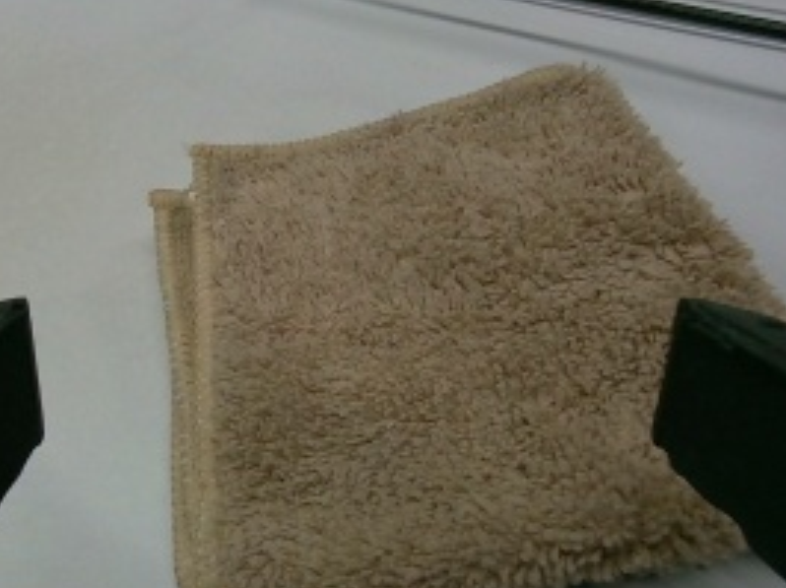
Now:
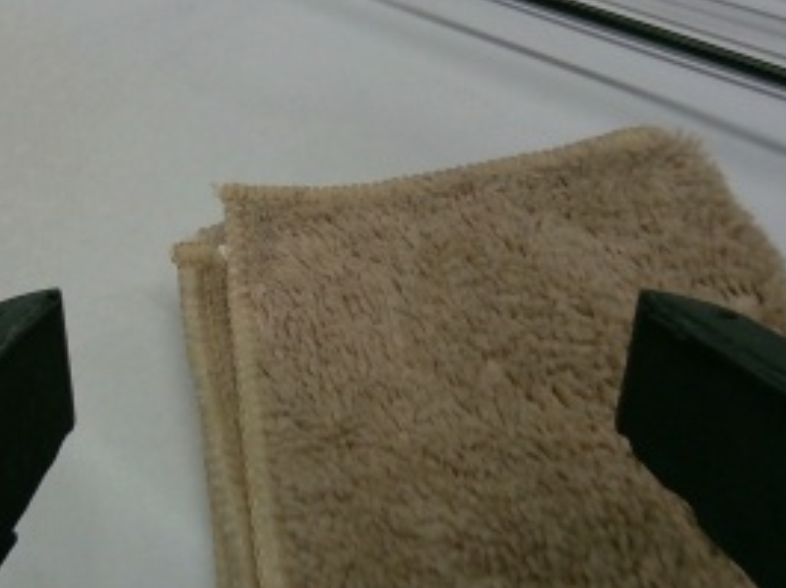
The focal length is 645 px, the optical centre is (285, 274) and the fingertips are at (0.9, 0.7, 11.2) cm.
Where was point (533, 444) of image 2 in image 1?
[435, 322]
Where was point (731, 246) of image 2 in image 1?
[622, 151]
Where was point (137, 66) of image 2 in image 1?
[145, 73]
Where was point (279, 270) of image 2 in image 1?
[237, 208]
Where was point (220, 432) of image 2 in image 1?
[179, 332]
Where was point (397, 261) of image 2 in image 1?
[334, 192]
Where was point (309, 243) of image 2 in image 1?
[264, 187]
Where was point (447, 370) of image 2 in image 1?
[365, 268]
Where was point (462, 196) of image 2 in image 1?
[392, 136]
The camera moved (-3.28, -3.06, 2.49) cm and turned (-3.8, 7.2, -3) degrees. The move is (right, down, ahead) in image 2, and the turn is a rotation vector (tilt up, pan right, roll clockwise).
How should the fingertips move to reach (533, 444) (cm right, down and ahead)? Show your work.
In image 1: (435, 322)
Lens distortion: small
Without the rotation = (435, 322) rotated by (3.8, -7.2, 3) degrees = (350, 284)
Disparity in x = 350 - 533 = -183 px
Pixels from centre = 350 - 285 = 65 px
Depth = (focal length · move right - pixels from centre · move ahead) / disparity = (645 · (-3.28) - 65 · 2.49) / (-183) = (-2115.6 - 161.85) / (-183) = -2277.45 / (-183) = 12.4 cm
Right of the camera = (x - centre x) · depth / focal length = (533 - 285) · 12.4 / 645 = 4.8 cm
Down from the camera = (y - centre y) · depth / focal length = (444 - 274) · 12.4 / 645 = 3.3 cm
From the fingertips = (right, down, depth) - fingertips = (4.8, 3.3, 12.4) - (0.9, 0.7, 11.2) = (3.9, 2.6, 1.2) cm
Between the fingers? no
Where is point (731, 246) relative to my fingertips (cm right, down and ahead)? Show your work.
In image 1: (622, 151)
Lens distortion: small
Without the rotation = (622, 151) rotated by (3.8, -7.2, 3) degrees = (535, 129)
Disparity in x = 535 - 731 = -196 px
Pixels from centre = 535 - 285 = 250 px
Depth = (focal length · move right - pixels from centre · move ahead) / disparity = (645 · (-3.28) - 250 · 2.49) / (-196) = (-2115.6 - 622.5) / (-196) = -2738.1 / (-196) = 14.0 cm
Right of the camera = (x - centre x) · depth / focal length = (731 - 285) · 14.0 / 645 = 9.7 cm
Down from the camera = (y - centre y) · depth / focal length = (246 - 274) · 14.0 / 645 = -0.6 cm
From the fingertips = (right, down, depth) - fingertips = (9.7, -0.6, 14.0) - (0.9, 0.7, 11.2) = (8.8, -1.3, 2.8) cm
Between the fingers? no
